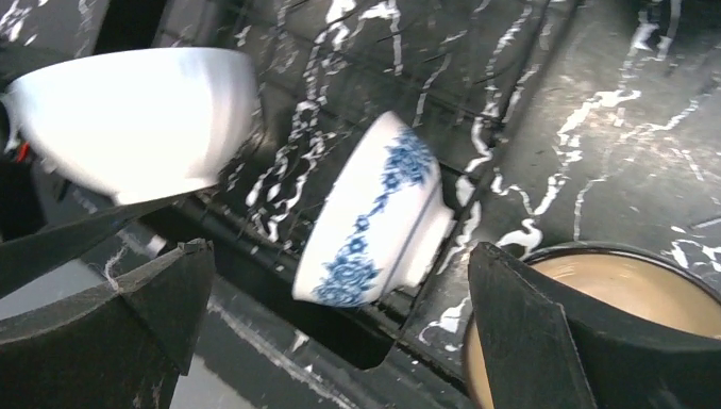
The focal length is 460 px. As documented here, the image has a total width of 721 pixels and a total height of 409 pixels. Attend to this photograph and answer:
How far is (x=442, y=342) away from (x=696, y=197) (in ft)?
0.589

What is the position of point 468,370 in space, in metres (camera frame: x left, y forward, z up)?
(-0.054, 0.232, -0.083)

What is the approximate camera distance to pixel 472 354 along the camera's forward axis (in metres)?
0.231

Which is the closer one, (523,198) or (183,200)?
(523,198)

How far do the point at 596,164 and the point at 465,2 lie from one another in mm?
134

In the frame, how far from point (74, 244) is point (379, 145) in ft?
0.491

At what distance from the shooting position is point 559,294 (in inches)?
3.81

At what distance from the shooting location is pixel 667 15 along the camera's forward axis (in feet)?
0.861

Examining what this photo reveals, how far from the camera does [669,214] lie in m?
0.269

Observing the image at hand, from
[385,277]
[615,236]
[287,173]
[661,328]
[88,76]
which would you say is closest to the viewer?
[661,328]

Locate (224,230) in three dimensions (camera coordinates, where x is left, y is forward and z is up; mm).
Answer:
(112, 384, -22)

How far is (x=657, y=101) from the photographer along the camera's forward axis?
0.267 metres

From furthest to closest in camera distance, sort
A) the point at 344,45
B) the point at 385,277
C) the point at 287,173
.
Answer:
the point at 287,173 > the point at 344,45 > the point at 385,277

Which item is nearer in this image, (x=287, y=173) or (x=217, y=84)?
(x=217, y=84)

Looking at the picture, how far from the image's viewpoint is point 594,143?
28.1 centimetres

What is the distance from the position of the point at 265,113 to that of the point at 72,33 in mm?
229

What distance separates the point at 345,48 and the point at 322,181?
99mm

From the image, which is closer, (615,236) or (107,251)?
(615,236)

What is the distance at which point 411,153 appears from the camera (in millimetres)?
232

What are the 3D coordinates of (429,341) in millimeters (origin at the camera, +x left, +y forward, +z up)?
(-48, 326, -96)

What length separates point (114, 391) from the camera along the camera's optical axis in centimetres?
9.0

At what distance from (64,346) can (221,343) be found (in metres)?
0.338

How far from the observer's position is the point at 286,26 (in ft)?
1.151
